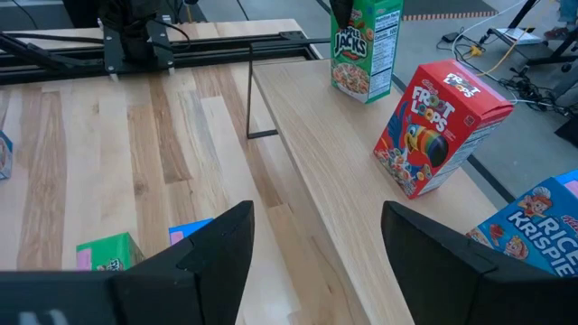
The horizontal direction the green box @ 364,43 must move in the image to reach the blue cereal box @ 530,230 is right.
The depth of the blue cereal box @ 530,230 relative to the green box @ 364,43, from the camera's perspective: closer.
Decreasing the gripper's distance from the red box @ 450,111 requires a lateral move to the right.
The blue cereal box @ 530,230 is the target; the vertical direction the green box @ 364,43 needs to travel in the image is down.
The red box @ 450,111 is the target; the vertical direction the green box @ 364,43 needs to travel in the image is down.
